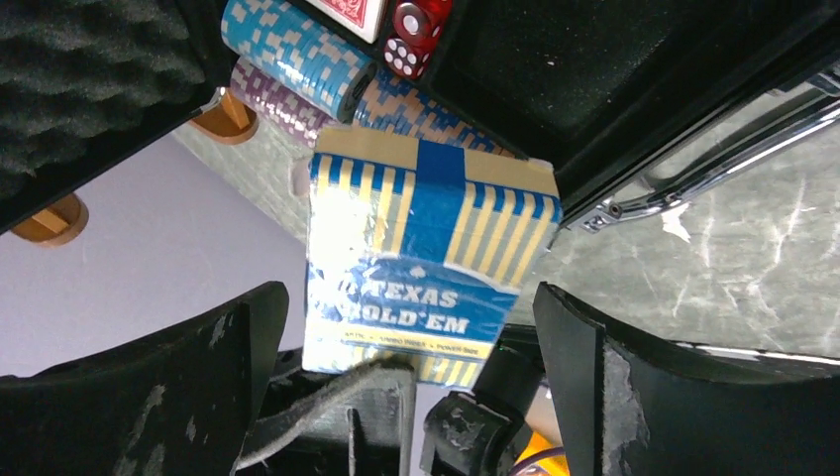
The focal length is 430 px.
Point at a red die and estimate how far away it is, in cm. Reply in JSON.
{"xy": [412, 20], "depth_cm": 16.5}
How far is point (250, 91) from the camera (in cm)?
23.9
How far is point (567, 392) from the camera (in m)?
0.11
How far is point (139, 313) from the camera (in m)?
0.53
